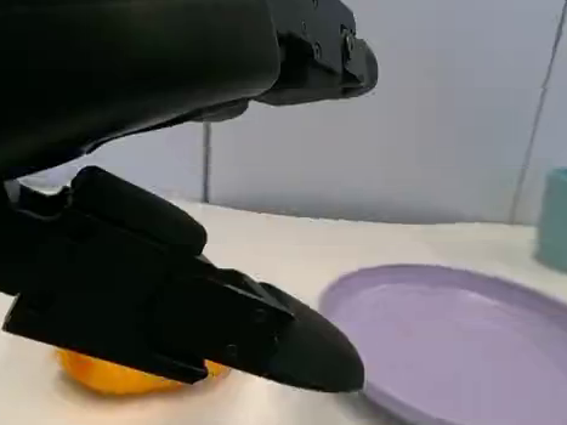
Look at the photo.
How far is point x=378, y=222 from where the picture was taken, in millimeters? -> 605 mm.
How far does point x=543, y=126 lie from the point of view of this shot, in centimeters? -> 55.9 cm.
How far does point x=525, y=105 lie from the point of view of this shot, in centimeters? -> 54.9 cm.
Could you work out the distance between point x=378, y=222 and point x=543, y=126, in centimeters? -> 22.5 cm.
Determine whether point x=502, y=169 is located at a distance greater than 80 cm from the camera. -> No.
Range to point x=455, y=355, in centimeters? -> 32.6 cm.
